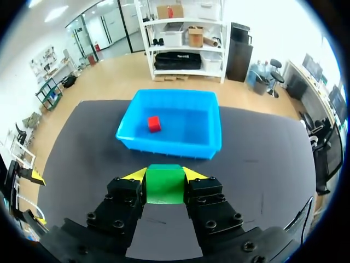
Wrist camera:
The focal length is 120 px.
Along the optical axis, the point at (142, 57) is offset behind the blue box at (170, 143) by 224.7 cm.
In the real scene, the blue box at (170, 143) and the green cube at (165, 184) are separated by 12.3 cm, point to point.
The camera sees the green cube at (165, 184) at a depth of 9.9 cm.
